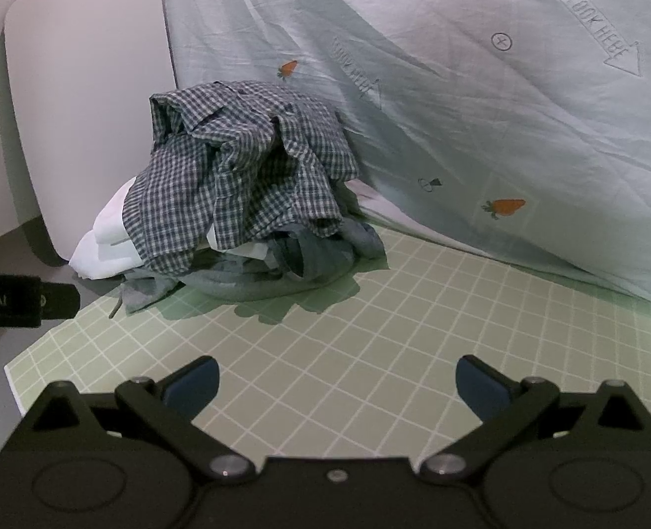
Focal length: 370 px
Find the depth of the point at <407, 430>. I need it in centimeters.
33.5 cm
Checking: how far is the crumpled blue-and-white checked shirt at <243, 171> from my camera right now, in centimeters?
45.1 cm
Find which of the green checked mat at <382, 344> and the grey garment at <273, 275> lies farther from the camera.
the grey garment
Looking at this photo, what's the depth of the grey rounded panel at <84, 96>, in centimeters?
68.6 cm
How far from the camera would you say the point at <542, 263> is, in centimeters?
54.5 cm
What's the depth to the point at <528, 193>, in centimeters?
50.5 cm
What's the depth of the white garment at <104, 250> in this frame, in centimeters?
55.1 cm
